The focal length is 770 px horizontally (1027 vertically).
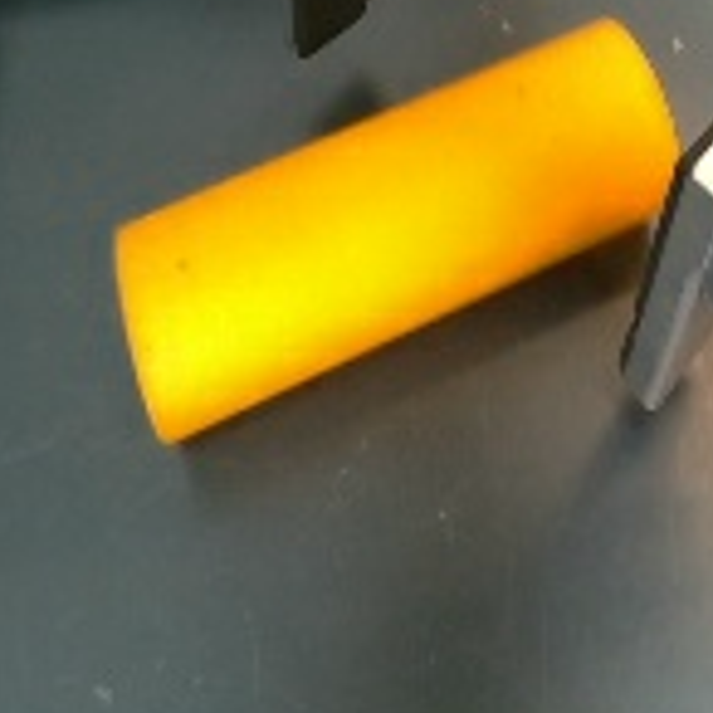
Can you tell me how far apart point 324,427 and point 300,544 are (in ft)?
0.056

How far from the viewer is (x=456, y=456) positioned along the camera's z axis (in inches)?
5.31

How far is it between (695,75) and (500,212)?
2.63 inches

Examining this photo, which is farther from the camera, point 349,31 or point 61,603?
point 349,31

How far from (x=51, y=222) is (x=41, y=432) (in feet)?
0.131

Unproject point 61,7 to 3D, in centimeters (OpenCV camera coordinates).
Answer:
(-7.6, -6.8, 20.2)

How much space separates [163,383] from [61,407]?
34 mm

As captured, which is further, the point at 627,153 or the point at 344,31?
the point at 344,31

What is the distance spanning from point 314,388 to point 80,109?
85 mm

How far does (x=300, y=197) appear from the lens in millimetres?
134

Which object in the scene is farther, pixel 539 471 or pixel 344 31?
pixel 344 31

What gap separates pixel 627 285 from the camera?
0.473ft

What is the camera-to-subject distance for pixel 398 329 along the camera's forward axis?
0.445 feet

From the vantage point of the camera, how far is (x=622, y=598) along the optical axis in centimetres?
12.1

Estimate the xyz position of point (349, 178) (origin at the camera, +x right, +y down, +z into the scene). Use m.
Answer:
(-0.001, -0.023, 0.134)

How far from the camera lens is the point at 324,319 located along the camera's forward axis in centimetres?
13.0

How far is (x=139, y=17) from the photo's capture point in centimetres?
19.6

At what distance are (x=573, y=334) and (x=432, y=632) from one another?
0.163 feet

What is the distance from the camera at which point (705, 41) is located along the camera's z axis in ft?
0.550

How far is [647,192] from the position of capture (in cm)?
13.5

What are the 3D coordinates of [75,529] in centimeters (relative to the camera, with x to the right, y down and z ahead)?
(-4.9, 2.3, 14.0)
